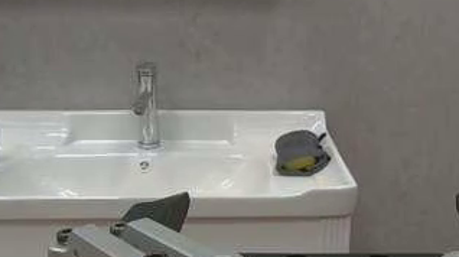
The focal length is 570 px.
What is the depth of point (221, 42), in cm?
133.5
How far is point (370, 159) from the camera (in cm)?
141.3
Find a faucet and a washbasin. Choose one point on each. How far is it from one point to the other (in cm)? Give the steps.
Faucet: at (145, 106), depth ~ 120.5 cm
Washbasin: at (70, 165), depth ~ 121.6 cm
Difference across the image ~ 21.0 cm
Depth difference = 121.6 - 120.5 = 1.1 cm
Total distance = sqrt(difference across the image**2 + depth difference**2) = sqrt(21.0**2 + 1.1**2) = 21.0 cm
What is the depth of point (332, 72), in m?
1.370
